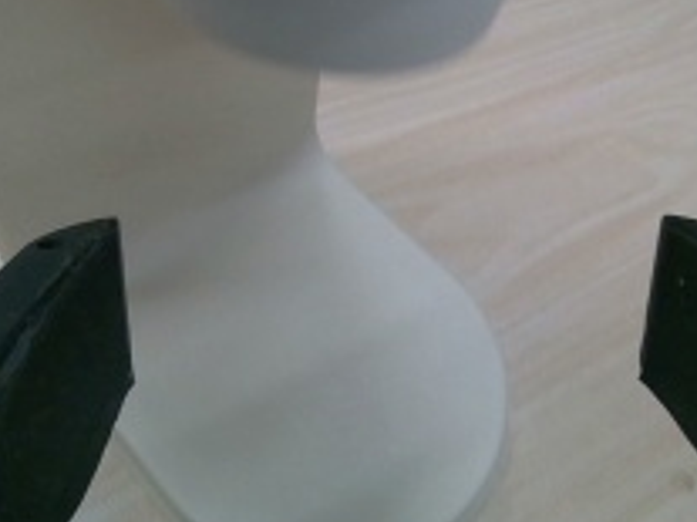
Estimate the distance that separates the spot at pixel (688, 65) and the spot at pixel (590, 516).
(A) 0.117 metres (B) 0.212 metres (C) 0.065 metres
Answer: (B)
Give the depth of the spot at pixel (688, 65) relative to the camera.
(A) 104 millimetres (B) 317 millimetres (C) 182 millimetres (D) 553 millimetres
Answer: (B)
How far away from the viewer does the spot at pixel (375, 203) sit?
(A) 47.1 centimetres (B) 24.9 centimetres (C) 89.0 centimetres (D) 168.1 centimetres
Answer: (B)
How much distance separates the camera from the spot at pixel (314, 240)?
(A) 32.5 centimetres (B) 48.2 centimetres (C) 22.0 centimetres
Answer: (C)
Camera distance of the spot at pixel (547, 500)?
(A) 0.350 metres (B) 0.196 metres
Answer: (B)
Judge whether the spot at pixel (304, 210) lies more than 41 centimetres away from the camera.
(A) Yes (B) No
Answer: (B)
